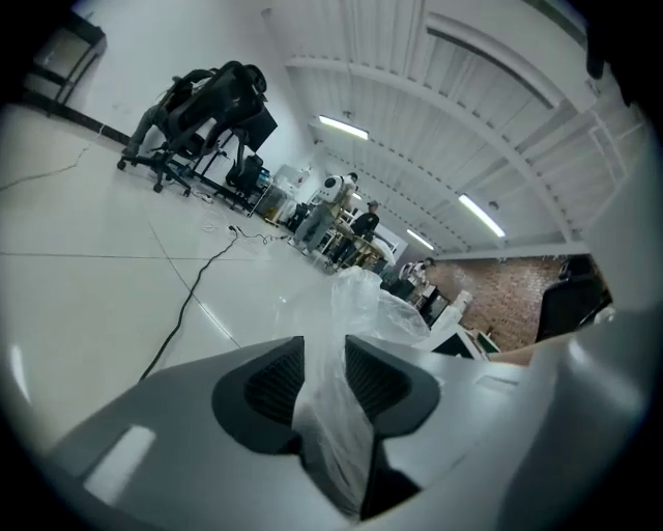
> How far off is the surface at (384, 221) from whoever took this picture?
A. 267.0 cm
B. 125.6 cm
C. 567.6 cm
C.
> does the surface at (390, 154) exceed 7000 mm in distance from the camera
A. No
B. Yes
A.
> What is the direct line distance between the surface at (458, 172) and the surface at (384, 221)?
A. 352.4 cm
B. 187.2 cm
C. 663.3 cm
A.
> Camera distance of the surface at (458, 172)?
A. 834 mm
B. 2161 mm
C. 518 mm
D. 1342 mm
B.
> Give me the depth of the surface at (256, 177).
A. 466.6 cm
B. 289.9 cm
B.
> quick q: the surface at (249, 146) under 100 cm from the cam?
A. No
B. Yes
A.
